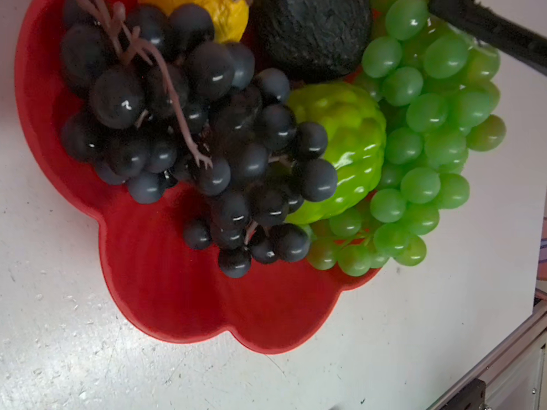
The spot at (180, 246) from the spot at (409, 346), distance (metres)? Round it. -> 0.31 meters
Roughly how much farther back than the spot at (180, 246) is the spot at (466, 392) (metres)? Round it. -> 0.31 meters
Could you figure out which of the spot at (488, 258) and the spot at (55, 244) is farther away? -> the spot at (488, 258)
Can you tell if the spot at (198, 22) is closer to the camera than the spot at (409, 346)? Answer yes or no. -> yes
